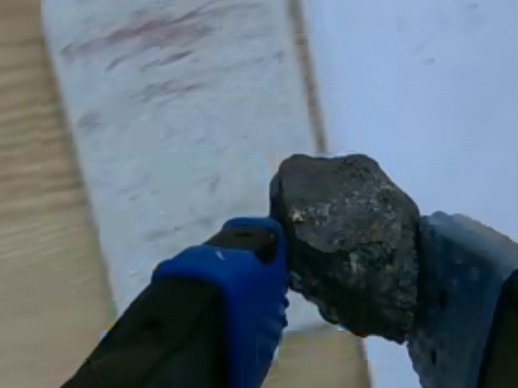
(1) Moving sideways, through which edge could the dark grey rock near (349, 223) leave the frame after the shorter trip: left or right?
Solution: right
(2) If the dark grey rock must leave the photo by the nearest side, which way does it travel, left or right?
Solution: right
